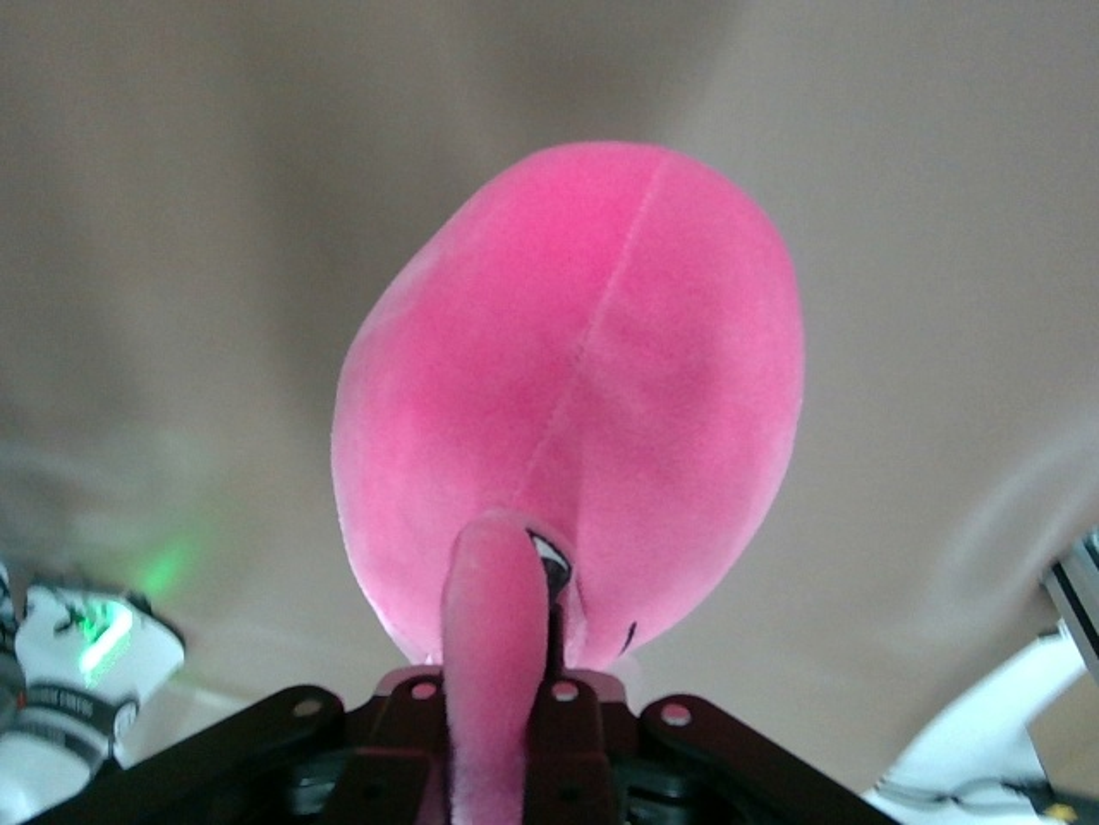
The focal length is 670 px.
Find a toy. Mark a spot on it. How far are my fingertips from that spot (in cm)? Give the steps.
Where the fingertips would meet: pixel (513, 671), depth ≈ 16.4 cm
Toy: pixel (570, 394), depth ≈ 15.6 cm
Forward = object depth − fingertip depth = 15.6 − 16.4 = -0.8 cm
Right of the fingertips ≈ 1.4 cm
Down from the fingertips ≈ -6.8 cm
Straight-line distance = √(forward² + right² + down²) = √((-0.8)² + 1.4² + (-6.8)²) = 7.0 cm
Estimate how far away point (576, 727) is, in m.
0.108
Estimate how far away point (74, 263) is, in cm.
53.4
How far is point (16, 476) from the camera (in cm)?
76.1
